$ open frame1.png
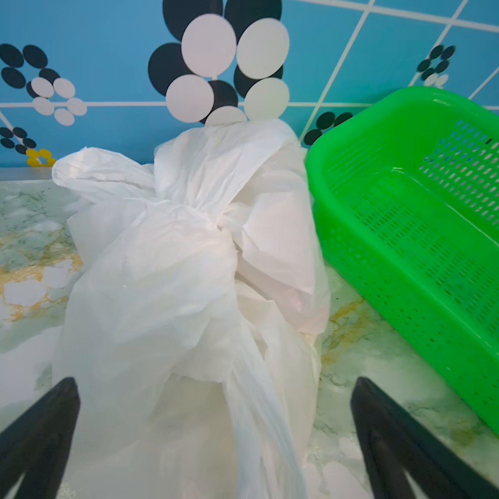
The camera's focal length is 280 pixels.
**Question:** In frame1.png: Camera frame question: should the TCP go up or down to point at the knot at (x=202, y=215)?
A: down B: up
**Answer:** B

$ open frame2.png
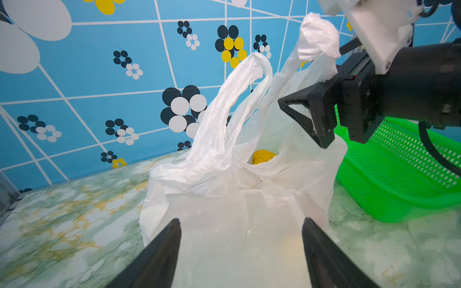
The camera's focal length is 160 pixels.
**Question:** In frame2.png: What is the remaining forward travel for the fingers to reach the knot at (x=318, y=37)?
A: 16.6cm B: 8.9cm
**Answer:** B

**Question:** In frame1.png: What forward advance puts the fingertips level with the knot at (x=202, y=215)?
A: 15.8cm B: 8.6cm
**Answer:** B

